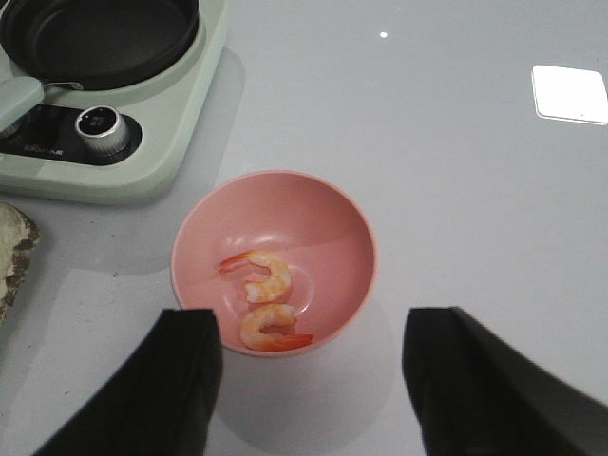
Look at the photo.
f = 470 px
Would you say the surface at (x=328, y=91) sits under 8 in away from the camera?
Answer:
no
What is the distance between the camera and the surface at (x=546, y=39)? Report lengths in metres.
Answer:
About 0.510 m.
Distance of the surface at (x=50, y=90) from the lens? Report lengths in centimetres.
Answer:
I'd say 37.9 cm.
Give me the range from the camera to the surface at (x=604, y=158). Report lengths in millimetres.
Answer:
About 424 mm from the camera.
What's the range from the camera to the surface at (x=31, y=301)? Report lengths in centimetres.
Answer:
Looks like 34.9 cm.
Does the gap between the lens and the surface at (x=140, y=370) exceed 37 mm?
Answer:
yes
